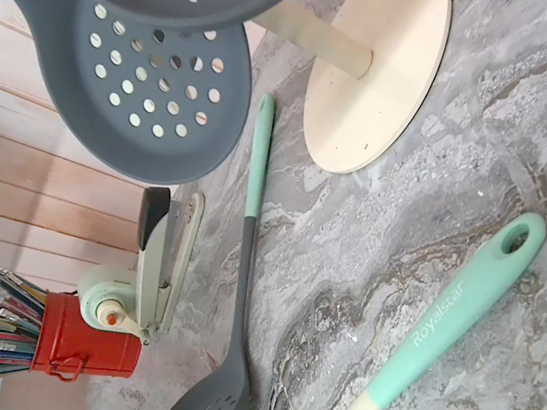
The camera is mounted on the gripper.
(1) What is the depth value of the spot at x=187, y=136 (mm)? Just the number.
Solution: 231
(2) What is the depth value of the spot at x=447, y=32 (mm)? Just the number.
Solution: 255
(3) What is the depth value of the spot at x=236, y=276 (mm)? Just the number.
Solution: 429
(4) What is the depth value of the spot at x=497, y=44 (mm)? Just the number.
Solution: 223
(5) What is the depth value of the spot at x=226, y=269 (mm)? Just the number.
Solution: 451
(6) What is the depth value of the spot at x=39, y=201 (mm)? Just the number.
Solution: 702
